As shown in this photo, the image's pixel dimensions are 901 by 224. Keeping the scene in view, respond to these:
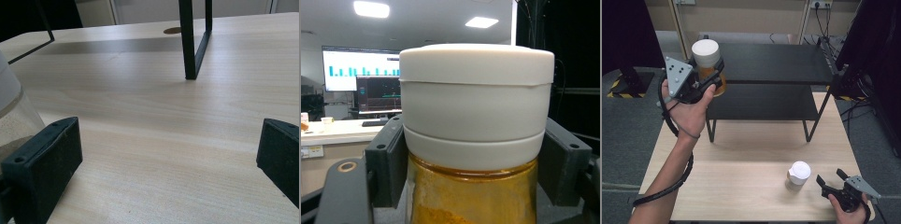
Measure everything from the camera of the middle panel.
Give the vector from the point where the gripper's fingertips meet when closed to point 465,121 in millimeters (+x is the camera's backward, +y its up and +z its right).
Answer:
(54, 5, -6)

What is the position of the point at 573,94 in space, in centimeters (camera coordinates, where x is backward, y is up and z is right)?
(-108.5, 9.3, 66.4)

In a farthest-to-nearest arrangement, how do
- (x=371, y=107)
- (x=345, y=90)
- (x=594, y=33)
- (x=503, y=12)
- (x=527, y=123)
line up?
(x=345, y=90) > (x=503, y=12) > (x=371, y=107) > (x=594, y=33) > (x=527, y=123)

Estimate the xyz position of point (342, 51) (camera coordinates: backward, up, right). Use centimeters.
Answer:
(-358.8, 108.1, -190.6)

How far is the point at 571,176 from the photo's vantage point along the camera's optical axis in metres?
0.071

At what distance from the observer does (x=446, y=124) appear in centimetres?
6.1

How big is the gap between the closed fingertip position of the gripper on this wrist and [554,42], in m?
1.243

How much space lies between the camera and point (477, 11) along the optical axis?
3.160 m

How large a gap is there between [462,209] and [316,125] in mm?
1823

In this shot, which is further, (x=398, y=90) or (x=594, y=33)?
(x=398, y=90)

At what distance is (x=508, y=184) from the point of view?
6.7 centimetres

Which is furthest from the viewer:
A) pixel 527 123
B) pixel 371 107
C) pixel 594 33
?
pixel 371 107

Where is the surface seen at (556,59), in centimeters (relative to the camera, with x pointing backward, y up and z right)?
(-112.8, 29.6, 59.6)

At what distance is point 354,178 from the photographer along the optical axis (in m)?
0.062

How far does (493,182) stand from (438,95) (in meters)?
0.033

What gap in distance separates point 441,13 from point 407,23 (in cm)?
72.1

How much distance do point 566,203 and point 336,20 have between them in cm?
440.2

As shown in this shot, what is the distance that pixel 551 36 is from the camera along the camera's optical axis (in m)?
1.145

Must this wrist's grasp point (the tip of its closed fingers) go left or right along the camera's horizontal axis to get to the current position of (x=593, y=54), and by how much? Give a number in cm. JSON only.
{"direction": "right", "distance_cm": 68.4}

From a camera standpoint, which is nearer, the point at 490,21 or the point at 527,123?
the point at 527,123

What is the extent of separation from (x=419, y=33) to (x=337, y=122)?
111.07 inches

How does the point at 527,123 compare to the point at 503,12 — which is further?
the point at 503,12

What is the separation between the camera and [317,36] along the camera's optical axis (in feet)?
13.927

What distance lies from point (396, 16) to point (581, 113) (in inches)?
127.99

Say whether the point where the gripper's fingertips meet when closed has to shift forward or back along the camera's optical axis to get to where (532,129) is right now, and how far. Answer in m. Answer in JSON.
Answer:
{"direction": "back", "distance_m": 0.047}

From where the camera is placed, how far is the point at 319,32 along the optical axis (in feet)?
13.484

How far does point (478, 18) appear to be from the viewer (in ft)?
10.739
